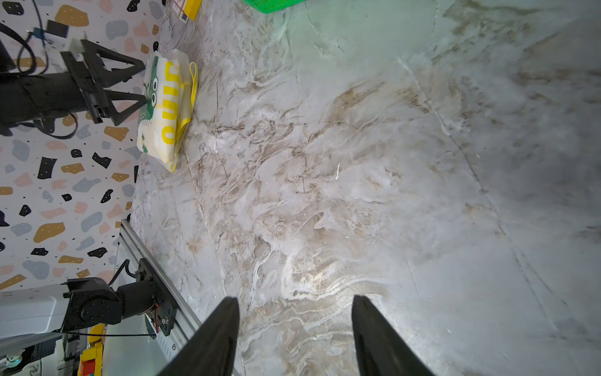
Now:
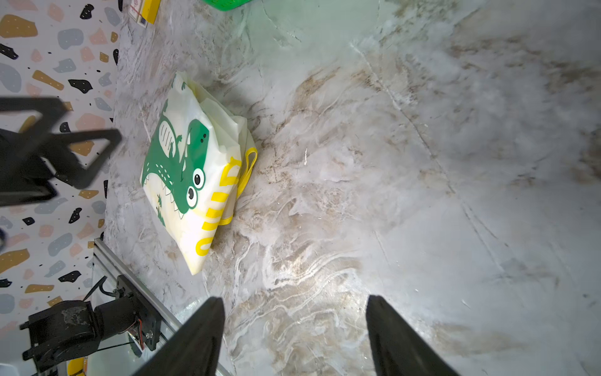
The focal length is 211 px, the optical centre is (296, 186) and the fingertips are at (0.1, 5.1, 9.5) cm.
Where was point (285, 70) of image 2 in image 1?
[323, 79]
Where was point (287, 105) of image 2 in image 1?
[322, 115]
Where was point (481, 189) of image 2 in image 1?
[538, 235]
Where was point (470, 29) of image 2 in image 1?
[543, 56]
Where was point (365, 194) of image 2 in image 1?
[399, 219]
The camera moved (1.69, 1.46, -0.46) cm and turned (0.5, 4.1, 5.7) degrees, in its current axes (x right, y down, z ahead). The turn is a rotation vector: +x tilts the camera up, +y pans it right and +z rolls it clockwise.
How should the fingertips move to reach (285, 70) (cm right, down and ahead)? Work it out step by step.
Same point in image 1: (323, 79)
Lens distortion: small, but non-square pixels can throw off triangulation
Depth ≈ 26.2 cm
Right of the camera ≈ -1.4 cm
Down from the camera ≈ -13.5 cm
From the fingertips = (right, down, depth) - fingertips = (-1.4, -13.5, 26.2) - (0.1, 5.1, 9.5) = (-1.5, -18.6, 16.7) cm
Between the fingers? no
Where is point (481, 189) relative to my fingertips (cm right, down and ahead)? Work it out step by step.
Same point in image 1: (538, 235)
Lens distortion: small
With the camera's turn undone = (538, 235) rotated by (-0.5, -4.1, -5.7) degrees = (509, 211)
Shift in x = 509 - 481 = 28 px
Pixels from centre = 509 - 296 = 213 px
Depth = (focal length · move right - pixels from centre · move ahead) / shift = (211 · 1.69 - 213 · (-0.46)) / 28 = (356.59 - (-97.98)) / 28 = 454.57 / 28 = 16.2 cm
Right of the camera = (x - centre x) · depth / focal length = (481 - 296) · 16.2 / 211 = 14.2 cm
Down from the camera = (y - centre y) · depth / focal length = (189 - 186) · 16.2 / 211 = 0.2 cm
From the fingertips = (right, down, depth) - fingertips = (14.2, 0.2, 16.2) - (0.1, 5.1, 9.5) = (14.1, -4.9, 6.7) cm
Between the fingers? no
